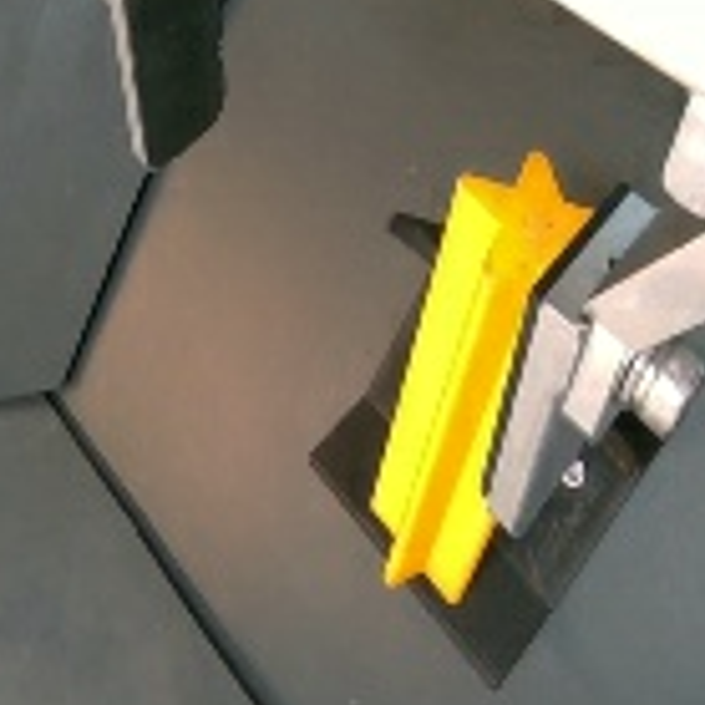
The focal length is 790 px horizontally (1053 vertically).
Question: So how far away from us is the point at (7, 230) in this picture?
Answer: 46.3 cm.

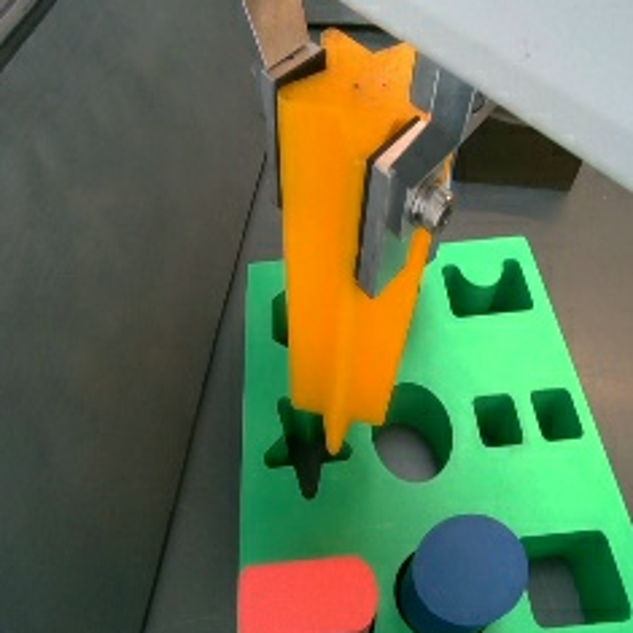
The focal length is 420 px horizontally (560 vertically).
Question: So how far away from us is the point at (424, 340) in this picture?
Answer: 30.8 cm.

